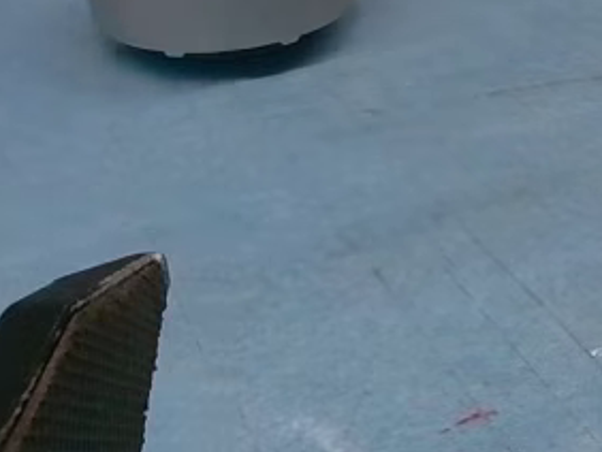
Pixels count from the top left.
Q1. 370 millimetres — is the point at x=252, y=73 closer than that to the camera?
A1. yes

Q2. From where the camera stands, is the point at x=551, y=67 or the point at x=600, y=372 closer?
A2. the point at x=600, y=372

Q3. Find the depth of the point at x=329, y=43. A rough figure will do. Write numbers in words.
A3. two hundred seventy-eight millimetres

